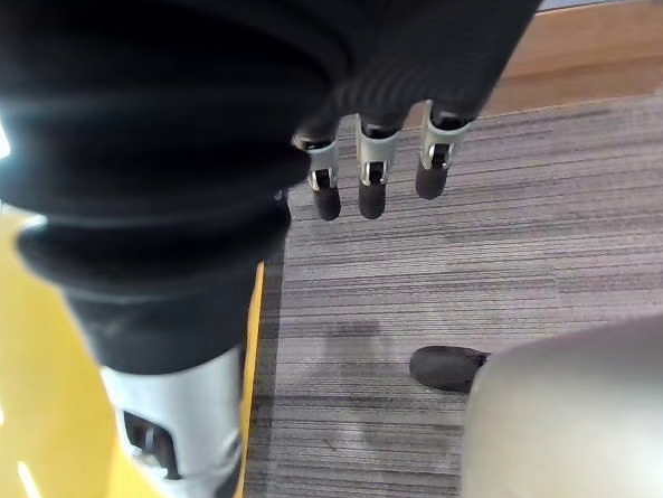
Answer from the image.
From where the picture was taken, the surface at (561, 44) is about 53 cm away.
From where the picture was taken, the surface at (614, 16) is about 48 cm away.
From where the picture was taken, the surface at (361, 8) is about 6 cm away.
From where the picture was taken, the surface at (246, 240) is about 6 cm away.
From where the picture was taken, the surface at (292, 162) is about 7 cm away.
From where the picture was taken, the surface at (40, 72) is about 4 cm away.
